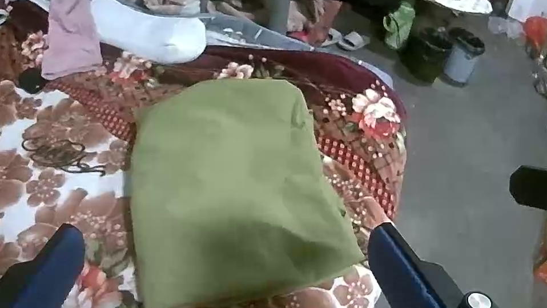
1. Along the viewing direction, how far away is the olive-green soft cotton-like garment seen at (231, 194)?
20.2 inches
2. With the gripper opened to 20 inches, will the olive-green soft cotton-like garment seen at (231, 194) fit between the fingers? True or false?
True
